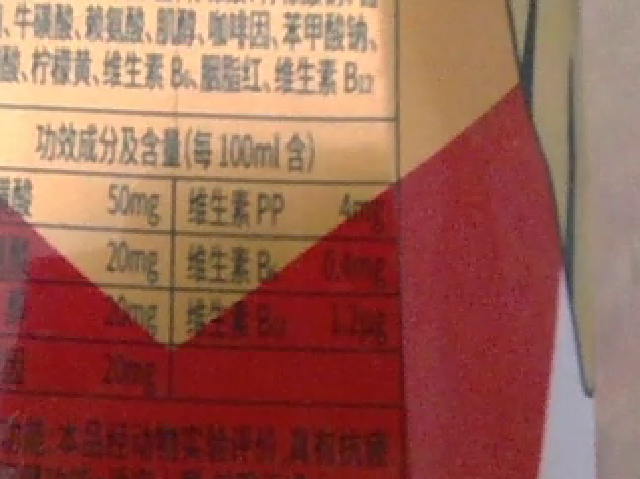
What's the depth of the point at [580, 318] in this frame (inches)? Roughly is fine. 3 in.
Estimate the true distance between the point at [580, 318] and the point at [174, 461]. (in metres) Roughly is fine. 0.04 m.
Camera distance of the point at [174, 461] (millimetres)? 60 mm.
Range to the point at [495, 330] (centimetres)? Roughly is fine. 7 cm.
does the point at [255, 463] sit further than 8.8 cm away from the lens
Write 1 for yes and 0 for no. 0
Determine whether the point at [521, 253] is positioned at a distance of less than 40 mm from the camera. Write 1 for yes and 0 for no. 0
